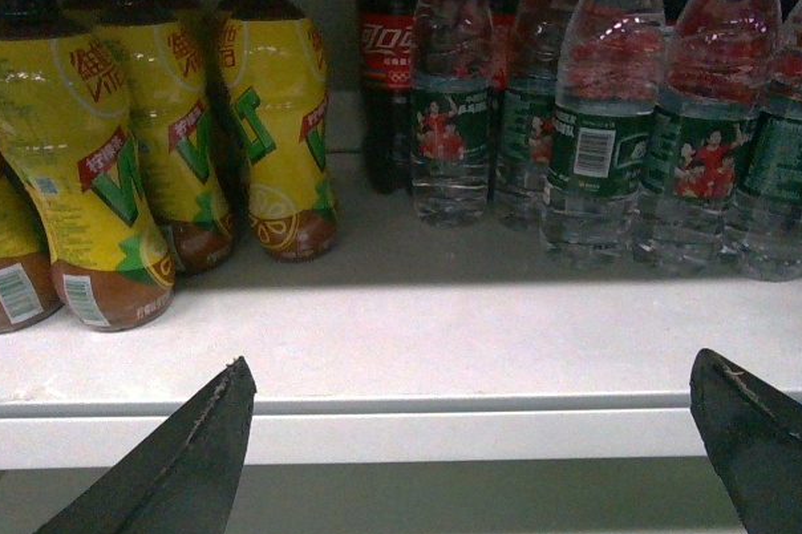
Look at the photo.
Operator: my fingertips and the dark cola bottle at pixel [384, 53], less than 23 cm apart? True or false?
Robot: false
